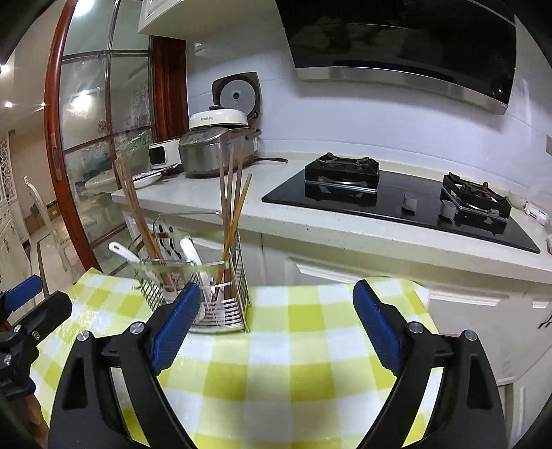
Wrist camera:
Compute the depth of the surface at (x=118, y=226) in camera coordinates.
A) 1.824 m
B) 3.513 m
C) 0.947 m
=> C) 0.947 m
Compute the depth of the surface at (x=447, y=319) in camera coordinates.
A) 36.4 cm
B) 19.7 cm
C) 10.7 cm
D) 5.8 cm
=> A) 36.4 cm
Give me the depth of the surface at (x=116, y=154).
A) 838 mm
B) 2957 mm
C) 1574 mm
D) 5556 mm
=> A) 838 mm
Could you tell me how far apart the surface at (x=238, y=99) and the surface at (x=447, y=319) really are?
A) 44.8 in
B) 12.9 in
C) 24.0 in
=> A) 44.8 in
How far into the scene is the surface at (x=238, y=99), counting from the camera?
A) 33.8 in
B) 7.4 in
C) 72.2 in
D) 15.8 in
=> A) 33.8 in
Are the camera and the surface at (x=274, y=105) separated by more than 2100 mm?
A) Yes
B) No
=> B) No
